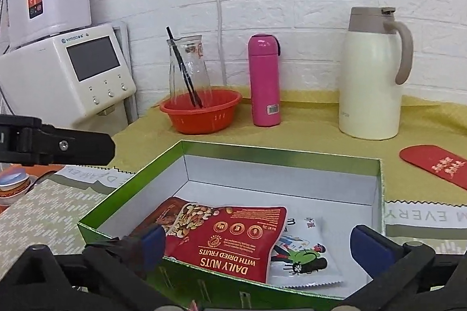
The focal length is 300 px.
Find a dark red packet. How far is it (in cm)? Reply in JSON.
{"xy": [455, 169], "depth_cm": 43.2}
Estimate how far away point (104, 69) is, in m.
0.70
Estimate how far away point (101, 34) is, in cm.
70.1
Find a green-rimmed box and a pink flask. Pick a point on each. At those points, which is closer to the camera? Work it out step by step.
Green-rimmed box: at (335, 189), depth ≈ 37.6 cm
Pink flask: at (263, 49), depth ≈ 60.1 cm
Depths: 37.6 < 60.1
Answer: green-rimmed box
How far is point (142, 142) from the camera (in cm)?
61.7
